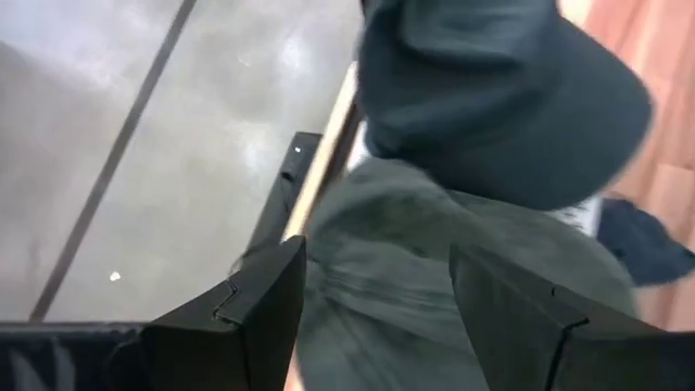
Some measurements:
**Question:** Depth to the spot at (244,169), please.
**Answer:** 145.2 cm.

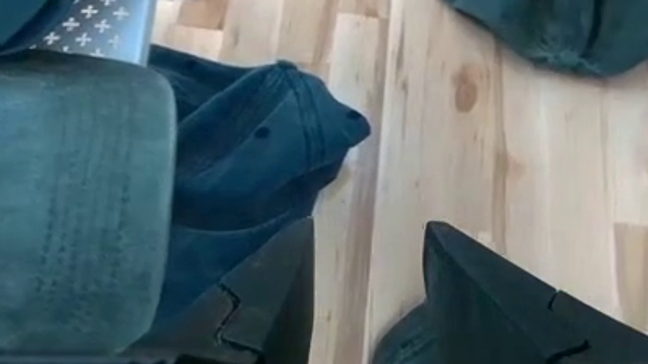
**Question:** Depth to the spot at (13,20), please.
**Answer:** 20.9 cm.

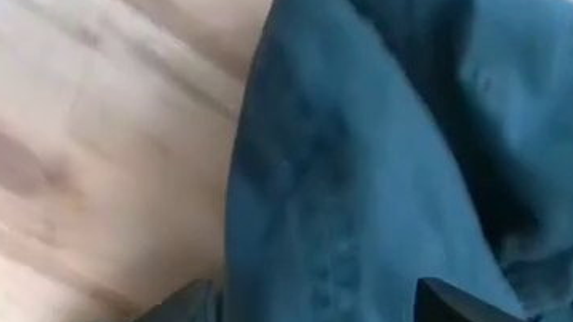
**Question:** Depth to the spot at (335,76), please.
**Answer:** 13.6 cm.

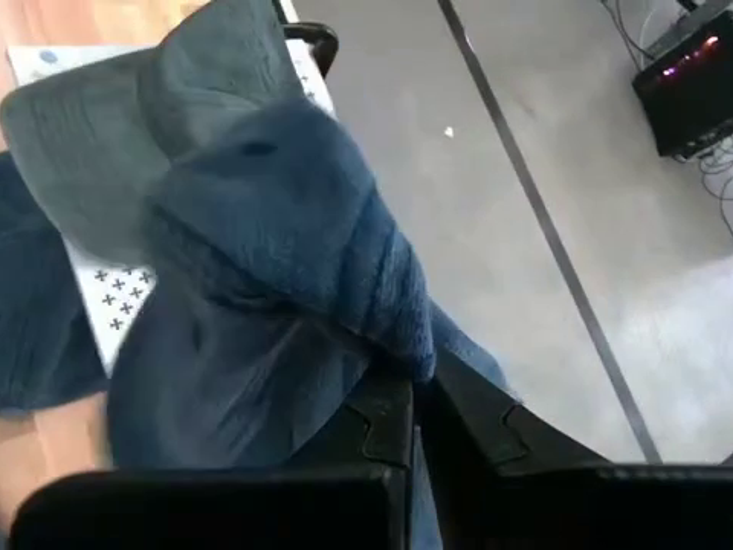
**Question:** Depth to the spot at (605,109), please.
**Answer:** 234.0 cm.

